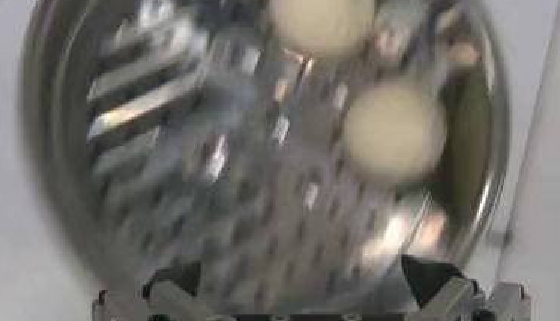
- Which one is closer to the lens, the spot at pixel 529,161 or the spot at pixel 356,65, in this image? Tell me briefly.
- It looks like the spot at pixel 356,65 is nearer.
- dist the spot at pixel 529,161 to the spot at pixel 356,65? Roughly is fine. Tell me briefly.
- Straight line: 318 millimeters.
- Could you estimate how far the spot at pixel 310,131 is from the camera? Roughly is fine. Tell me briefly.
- 366 millimeters.
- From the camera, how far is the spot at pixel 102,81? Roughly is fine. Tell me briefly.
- It's roughly 327 millimeters from the lens.
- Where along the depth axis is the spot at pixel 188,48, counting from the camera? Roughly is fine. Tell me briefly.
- About 345 millimeters.
